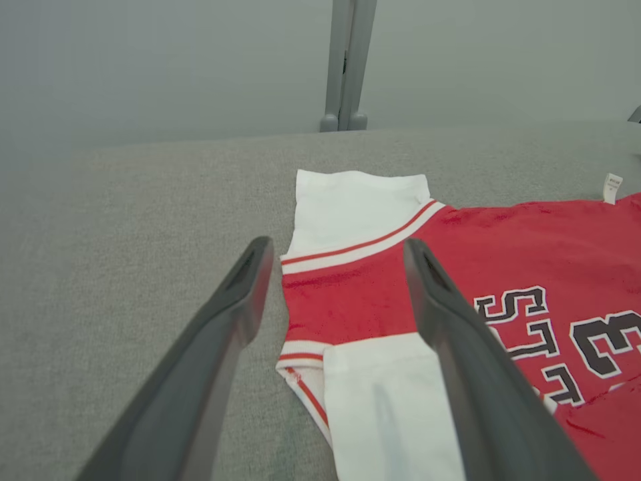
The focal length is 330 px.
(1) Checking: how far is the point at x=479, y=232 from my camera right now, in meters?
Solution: 0.292 meters
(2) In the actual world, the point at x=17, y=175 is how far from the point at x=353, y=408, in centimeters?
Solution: 39.6 centimeters
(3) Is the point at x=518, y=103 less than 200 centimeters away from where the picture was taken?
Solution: yes
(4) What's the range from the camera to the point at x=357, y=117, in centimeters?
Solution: 70.7 centimeters
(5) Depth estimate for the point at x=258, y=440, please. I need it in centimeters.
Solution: 19.0 centimeters
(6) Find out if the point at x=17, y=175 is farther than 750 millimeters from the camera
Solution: no
